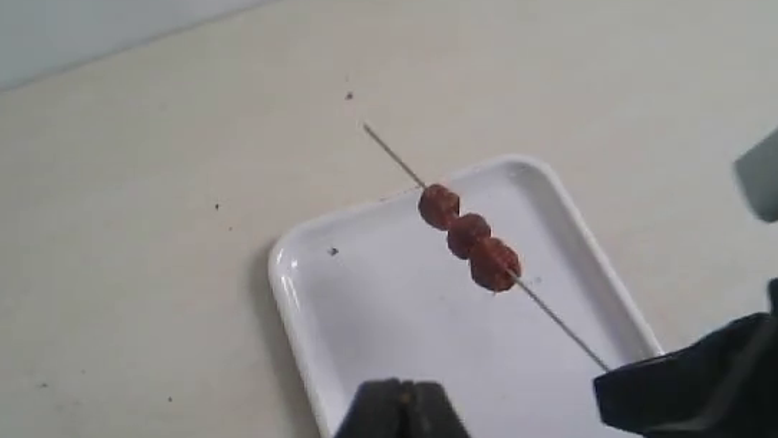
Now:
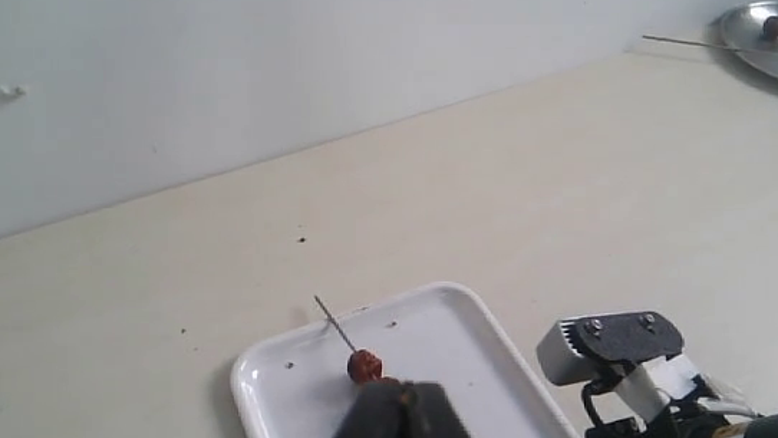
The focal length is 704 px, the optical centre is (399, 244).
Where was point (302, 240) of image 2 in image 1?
[349, 97]
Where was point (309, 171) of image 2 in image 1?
[358, 9]
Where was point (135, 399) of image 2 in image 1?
[167, 285]
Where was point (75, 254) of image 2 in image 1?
[95, 111]
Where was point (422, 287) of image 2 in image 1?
[488, 162]
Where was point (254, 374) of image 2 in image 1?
[294, 263]
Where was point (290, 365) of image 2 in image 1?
[334, 251]
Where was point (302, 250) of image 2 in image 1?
[348, 110]
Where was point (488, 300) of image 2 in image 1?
[565, 178]
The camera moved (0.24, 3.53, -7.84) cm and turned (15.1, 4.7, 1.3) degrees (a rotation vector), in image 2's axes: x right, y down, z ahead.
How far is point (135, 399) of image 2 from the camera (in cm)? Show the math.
Match in image 1: (167, 285)
Lens distortion: small
Without the rotation = (167, 285) rotated by (-15.1, -4.7, -1.3) degrees = (89, 490)
Shift in y = 490 − 399 = 91 px
Pixels from centre = 490 − 244 = 246 px
Depth = (focal length × move down − pixels from centre × move ahead) ÷ shift = (704 × 3.53 − 246 × (-7.84)) ÷ 91 = (2485.12 − (-1928.64)) ÷ 91 = 4413.76 ÷ 91 = 48.5 cm
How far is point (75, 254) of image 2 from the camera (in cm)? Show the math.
Match in image 1: (95, 111)
Lens distortion: small
Without the rotation = (95, 111) rotated by (-15.1, -4.7, -1.3) degrees = (27, 305)
Shift in y = 305 − 254 = 51 px
Pixels from centre = 305 − 244 = 61 px
Depth = (focal length × move down − pixels from centre × move ahead) ÷ shift = (704 × 3.53 − 61 × (-7.84)) ÷ 51 = (2485.12 − (-478.24)) ÷ 51 = 2963.36 ÷ 51 = 58.1 cm
